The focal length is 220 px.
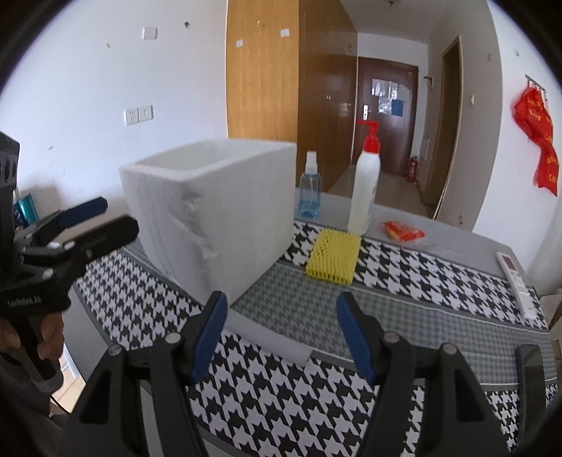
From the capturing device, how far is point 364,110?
2980mm

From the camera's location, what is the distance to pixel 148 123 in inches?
35.80

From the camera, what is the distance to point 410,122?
8.893ft

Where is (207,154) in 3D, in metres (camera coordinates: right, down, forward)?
(-0.122, -0.139, 0.321)

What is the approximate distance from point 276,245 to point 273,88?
4.444 feet

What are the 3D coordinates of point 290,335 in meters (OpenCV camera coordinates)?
(0.010, 0.103, 0.214)

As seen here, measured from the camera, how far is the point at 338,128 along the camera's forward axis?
229.8cm

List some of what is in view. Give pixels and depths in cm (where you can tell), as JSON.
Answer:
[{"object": "blue spray bottle", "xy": [311, 190], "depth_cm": 39.8}, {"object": "orange-red soft packet", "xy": [402, 230], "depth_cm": 34.7}, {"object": "white styrofoam box", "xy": [210, 211], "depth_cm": 17.2}, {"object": "white remote", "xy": [516, 284]}, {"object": "yellow ridged sponge", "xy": [333, 256], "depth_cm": 30.5}, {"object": "flat white foam sheet", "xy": [270, 337], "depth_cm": 20.8}]

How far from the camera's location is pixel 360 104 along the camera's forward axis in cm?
294.4

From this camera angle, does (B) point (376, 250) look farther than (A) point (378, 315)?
Yes

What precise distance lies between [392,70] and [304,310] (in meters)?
3.953

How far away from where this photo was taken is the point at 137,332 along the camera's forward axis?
0.659 ft

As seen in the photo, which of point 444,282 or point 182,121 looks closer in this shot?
point 444,282

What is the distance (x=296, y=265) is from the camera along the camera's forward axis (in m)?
0.311

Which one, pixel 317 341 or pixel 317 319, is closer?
pixel 317 341

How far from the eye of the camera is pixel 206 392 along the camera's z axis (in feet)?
0.512

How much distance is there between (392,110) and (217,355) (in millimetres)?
3898

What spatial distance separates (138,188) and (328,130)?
83.29 inches
